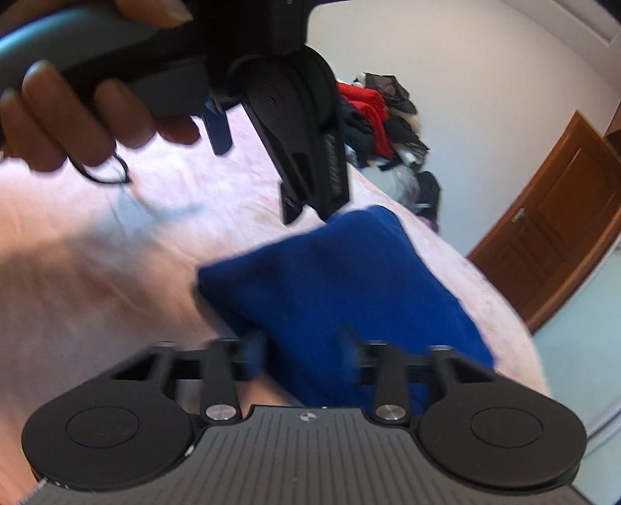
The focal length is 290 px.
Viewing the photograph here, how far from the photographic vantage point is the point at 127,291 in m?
0.14

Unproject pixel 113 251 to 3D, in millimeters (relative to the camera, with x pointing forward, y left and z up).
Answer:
(146, 117, 5)

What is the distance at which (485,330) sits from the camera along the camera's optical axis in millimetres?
419

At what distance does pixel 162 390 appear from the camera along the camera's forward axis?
0.204ft

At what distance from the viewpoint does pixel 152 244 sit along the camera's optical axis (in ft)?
0.56

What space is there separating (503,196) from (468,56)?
1.30 meters

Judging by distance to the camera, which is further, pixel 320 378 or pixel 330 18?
pixel 330 18

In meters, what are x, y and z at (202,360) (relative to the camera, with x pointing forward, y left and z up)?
(0.082, 0.033, -0.031)

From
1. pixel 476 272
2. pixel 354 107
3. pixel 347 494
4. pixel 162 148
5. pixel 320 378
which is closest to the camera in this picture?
pixel 347 494

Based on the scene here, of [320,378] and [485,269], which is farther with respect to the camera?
[485,269]

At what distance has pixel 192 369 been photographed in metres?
0.08

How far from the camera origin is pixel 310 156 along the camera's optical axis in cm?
13.2

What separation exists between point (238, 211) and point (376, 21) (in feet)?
9.83

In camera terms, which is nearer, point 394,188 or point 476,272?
point 476,272

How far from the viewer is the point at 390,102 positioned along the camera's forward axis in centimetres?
175.6

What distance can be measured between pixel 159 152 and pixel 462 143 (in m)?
2.45

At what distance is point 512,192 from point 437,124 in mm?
856

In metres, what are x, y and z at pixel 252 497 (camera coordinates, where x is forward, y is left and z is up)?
(0.034, 0.009, -0.038)

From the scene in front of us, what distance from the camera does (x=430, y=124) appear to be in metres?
2.12

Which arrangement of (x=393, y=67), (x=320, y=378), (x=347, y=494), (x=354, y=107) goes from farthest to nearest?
(x=393, y=67) > (x=354, y=107) > (x=320, y=378) > (x=347, y=494)

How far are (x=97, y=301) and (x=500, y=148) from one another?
2.64 meters

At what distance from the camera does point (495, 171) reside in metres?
1.95

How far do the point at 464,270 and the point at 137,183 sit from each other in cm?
68.5
